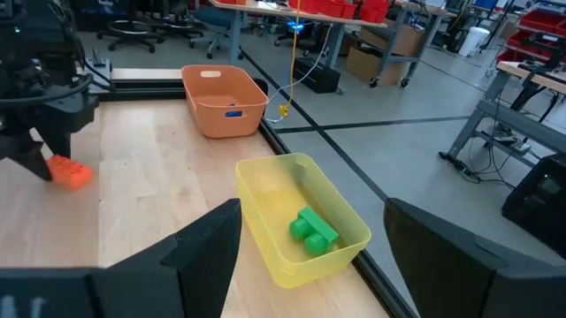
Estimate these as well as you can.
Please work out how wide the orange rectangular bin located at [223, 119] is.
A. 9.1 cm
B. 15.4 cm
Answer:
B. 15.4 cm
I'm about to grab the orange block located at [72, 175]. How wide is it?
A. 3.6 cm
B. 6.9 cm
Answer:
A. 3.6 cm
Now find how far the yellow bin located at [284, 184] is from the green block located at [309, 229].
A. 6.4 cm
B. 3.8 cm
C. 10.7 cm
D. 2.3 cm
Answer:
C. 10.7 cm
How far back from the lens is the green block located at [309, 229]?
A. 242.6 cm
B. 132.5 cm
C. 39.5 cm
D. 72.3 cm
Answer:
C. 39.5 cm
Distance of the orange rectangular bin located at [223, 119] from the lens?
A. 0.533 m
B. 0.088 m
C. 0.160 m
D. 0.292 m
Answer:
A. 0.533 m
